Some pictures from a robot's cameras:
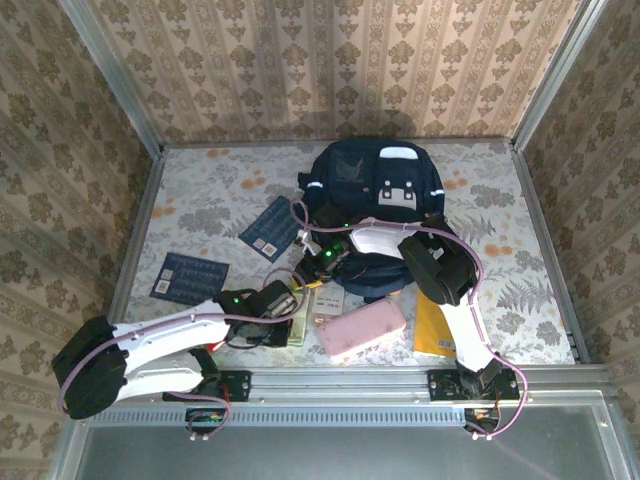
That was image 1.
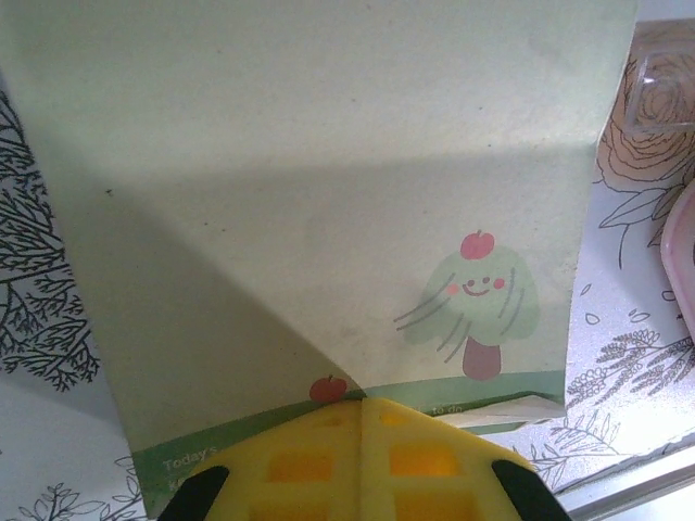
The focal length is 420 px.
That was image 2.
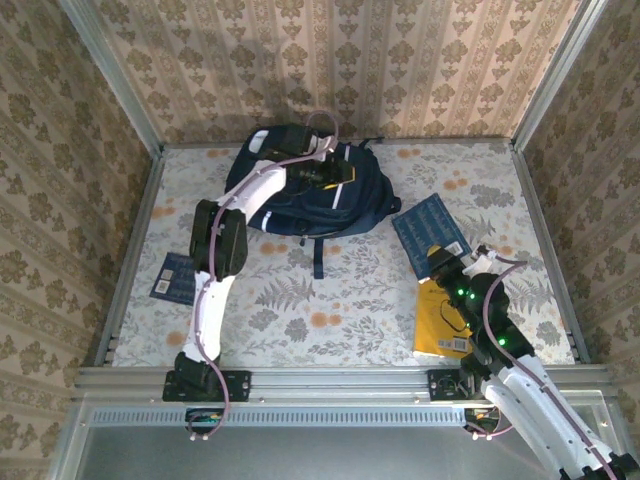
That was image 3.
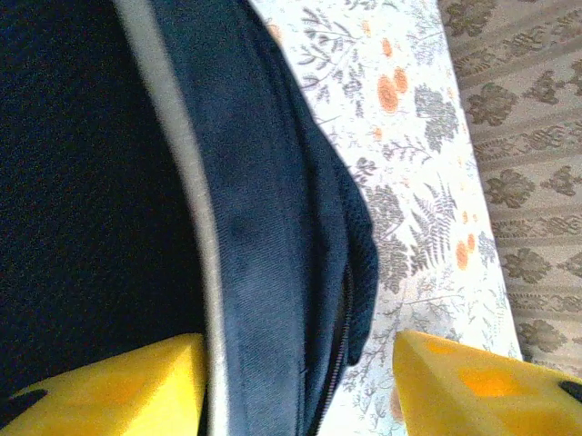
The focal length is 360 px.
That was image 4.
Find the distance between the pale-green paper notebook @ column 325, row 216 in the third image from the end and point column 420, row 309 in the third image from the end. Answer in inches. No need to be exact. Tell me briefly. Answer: Estimated: 1 in.
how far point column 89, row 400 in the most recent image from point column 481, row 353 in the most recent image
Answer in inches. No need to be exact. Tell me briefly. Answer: approx 3 in
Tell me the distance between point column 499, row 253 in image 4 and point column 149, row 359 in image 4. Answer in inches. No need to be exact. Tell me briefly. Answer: About 27 in apart.
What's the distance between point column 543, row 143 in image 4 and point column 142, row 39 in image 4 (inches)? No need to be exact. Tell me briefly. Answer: roughly 24 in
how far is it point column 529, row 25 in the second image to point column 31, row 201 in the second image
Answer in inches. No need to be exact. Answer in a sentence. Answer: I'd say 4 in.
